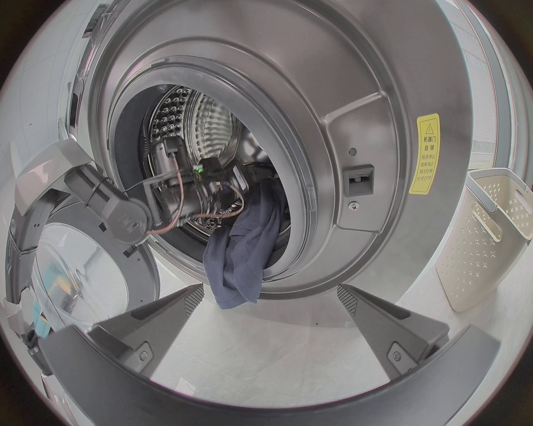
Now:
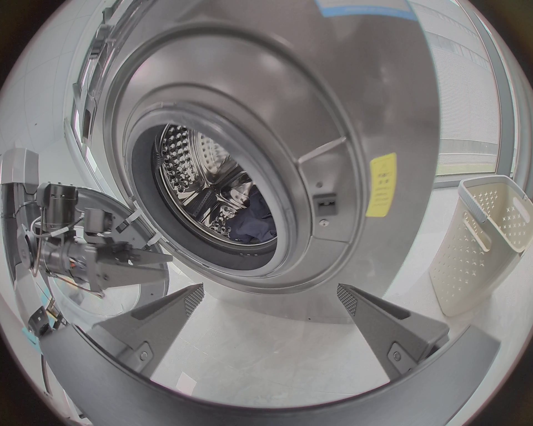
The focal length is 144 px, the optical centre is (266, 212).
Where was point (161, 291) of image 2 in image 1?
[152, 297]
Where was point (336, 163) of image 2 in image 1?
[373, 124]
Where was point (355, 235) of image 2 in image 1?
[389, 221]
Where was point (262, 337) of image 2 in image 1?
[264, 345]
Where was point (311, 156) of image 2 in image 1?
[343, 112]
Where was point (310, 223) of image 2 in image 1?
[335, 208]
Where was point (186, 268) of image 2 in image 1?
[179, 272]
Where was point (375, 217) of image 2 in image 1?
[417, 195]
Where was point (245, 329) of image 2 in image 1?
[245, 336]
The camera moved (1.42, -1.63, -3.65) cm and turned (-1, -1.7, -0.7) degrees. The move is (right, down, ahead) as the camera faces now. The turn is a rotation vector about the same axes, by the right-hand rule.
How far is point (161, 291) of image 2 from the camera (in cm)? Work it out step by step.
In image 1: (152, 297)
Lens distortion: too large to triangulate
Depth by eye: about 32.6 cm
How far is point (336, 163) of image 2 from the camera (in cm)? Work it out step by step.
In image 1: (373, 124)
Lens distortion: too large to triangulate
Depth by eye: about 9.8 cm
